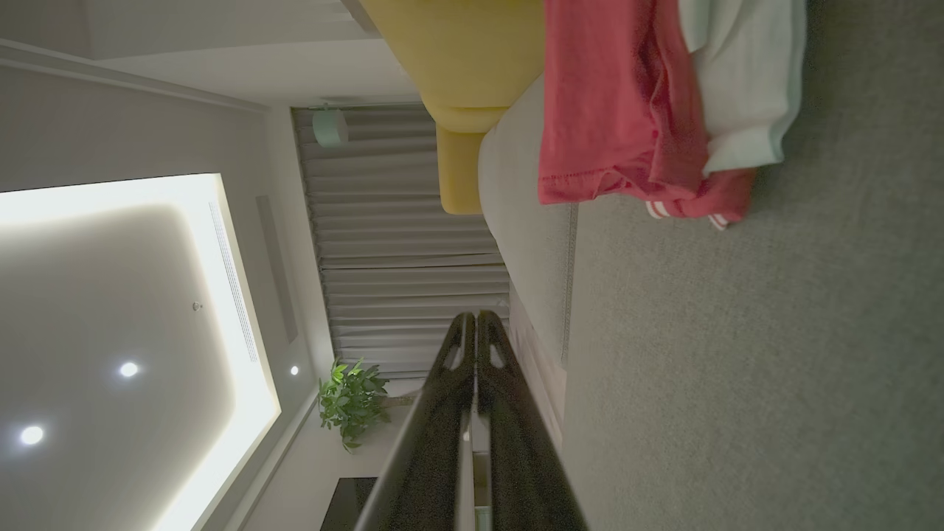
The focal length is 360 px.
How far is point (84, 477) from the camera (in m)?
1.816
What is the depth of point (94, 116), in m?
1.775
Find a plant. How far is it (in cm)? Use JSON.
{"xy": [352, 393], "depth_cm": 341.5}
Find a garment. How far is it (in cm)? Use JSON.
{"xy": [624, 141], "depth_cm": 17.7}
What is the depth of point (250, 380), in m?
3.308
